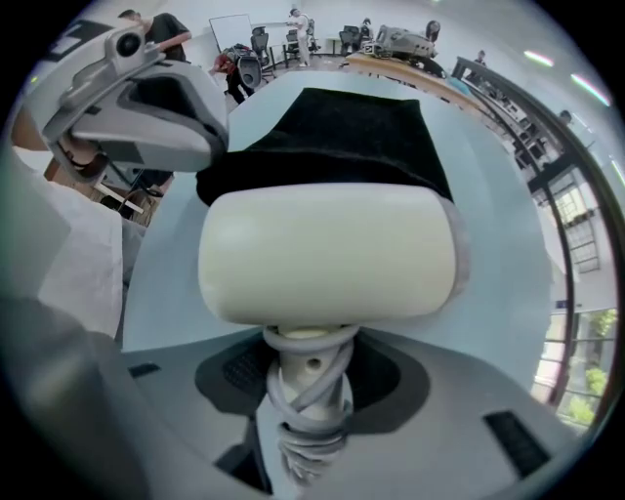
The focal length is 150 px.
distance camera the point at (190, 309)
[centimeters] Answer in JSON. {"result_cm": 13.9}
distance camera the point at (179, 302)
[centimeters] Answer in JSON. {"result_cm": 14.1}
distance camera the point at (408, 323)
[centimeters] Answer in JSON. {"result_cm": 12.6}
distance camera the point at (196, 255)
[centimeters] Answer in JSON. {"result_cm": 15.3}
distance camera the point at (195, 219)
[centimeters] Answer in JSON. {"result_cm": 16.6}
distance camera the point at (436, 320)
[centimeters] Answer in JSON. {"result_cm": 12.1}
